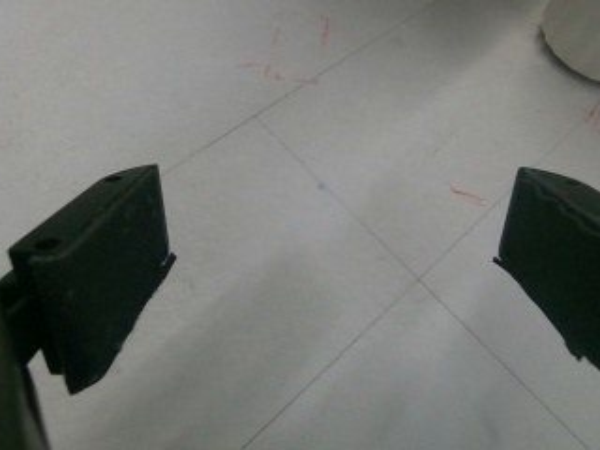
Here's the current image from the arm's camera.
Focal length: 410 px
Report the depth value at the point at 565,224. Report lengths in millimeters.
Approximately 76 millimeters.
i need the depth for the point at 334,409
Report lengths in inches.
The camera is 4.8 inches from the point at 334,409.
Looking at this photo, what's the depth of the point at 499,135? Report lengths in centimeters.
About 17.0 centimeters.
